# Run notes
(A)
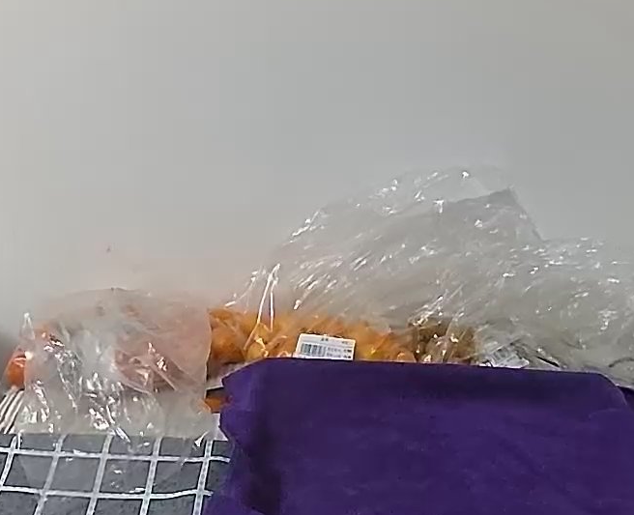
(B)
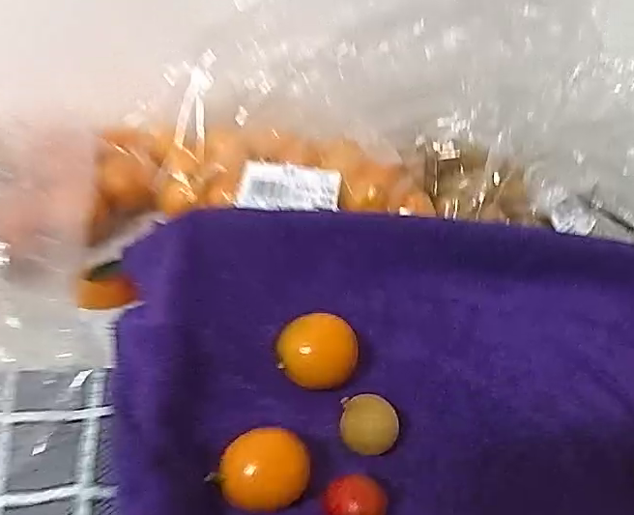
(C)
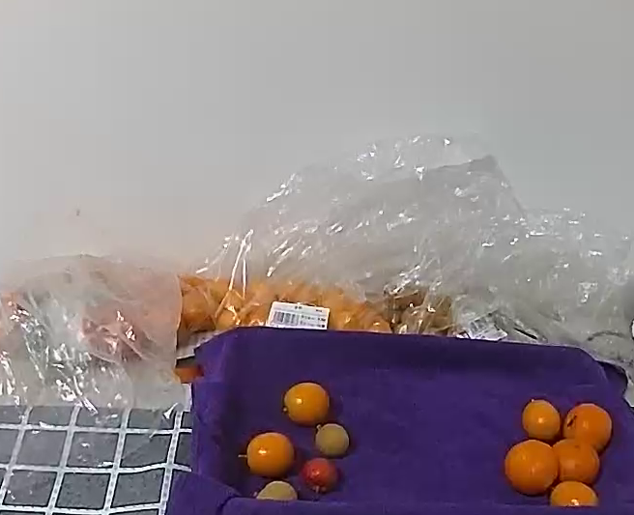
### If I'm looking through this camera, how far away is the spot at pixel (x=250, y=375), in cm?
47.4

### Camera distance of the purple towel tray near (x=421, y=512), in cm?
33.1

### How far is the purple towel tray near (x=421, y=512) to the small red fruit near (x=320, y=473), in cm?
7.8

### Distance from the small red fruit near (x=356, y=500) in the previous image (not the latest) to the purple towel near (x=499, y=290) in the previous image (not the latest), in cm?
16.8

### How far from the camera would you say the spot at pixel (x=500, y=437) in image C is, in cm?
44.5

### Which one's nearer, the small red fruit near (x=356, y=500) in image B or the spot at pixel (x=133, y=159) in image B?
small red fruit near (x=356, y=500) in image B

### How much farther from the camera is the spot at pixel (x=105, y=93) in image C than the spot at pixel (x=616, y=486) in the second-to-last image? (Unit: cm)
34.1

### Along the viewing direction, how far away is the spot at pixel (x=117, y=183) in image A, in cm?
62.1

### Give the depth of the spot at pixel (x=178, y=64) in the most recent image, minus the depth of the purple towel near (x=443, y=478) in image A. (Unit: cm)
14.5

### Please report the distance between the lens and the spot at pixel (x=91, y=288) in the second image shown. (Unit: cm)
30.6

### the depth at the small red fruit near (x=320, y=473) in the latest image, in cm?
37.8

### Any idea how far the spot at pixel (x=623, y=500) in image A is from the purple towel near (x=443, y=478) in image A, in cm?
14.9

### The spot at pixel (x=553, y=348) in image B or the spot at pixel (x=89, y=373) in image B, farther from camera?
spot at pixel (x=553, y=348) in image B

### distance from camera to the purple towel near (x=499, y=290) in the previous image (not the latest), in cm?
32.6

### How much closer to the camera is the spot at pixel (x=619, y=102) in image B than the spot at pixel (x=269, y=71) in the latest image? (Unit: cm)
19.5

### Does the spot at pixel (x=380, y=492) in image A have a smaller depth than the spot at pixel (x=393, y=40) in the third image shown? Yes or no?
Yes.

